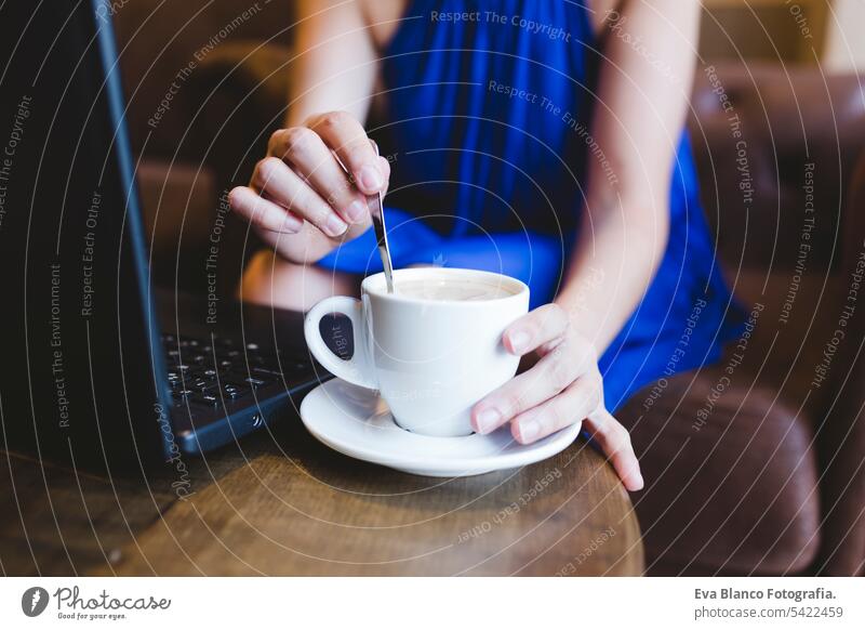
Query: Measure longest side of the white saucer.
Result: 140mm.
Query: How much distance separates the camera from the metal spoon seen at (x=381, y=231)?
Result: 613mm.
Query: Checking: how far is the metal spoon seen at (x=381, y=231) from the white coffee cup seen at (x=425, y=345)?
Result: 141mm.
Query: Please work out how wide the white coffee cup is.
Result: 88mm.
